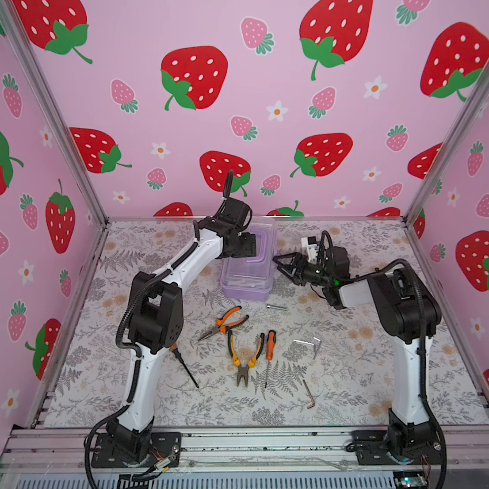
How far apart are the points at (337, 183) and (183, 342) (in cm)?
76.0
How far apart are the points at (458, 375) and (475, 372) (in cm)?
9.8
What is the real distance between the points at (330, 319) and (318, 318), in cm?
3.3
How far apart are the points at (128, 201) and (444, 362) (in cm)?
114.8
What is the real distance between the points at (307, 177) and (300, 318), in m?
0.492
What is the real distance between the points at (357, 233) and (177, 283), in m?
0.836
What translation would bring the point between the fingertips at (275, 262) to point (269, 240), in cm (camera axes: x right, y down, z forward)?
-2.1, -6.9, -0.6
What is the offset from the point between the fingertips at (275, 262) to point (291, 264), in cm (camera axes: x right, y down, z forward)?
3.8, 0.2, -7.4
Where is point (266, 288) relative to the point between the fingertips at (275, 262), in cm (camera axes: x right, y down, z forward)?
-3.2, 7.4, -5.5
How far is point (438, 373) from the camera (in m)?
0.872
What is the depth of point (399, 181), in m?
1.160
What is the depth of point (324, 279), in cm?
91.4
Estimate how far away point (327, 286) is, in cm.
88.5
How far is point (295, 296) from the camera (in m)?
1.030
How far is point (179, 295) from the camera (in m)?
0.569
